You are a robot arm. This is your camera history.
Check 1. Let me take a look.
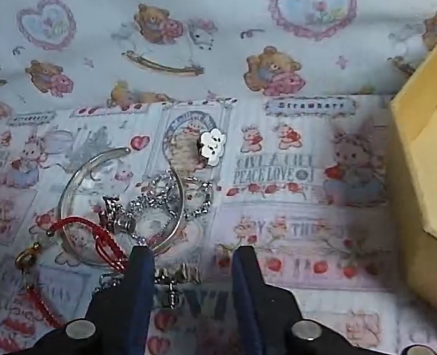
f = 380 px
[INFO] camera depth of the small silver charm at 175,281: 142 millimeters.
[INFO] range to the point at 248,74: 182 millimeters.
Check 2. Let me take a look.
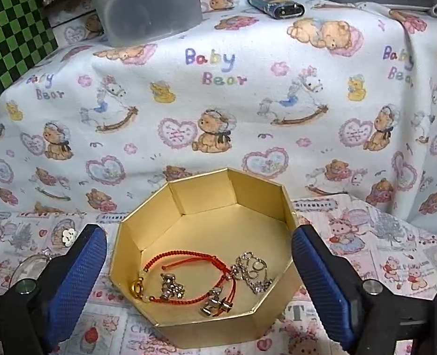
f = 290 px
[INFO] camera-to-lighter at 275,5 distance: 162 millimeters.
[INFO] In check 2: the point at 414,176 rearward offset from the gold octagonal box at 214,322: 60 millimeters.
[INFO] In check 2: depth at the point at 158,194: 217 millimeters.
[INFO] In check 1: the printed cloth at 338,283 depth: 126 millimeters.
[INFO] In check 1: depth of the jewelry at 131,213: 167 millimeters.
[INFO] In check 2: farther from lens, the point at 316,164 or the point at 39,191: The point at 39,191.
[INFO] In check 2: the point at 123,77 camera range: 174 millimeters.
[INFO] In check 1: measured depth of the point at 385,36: 147 millimeters.
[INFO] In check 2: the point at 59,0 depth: 228 millimeters.
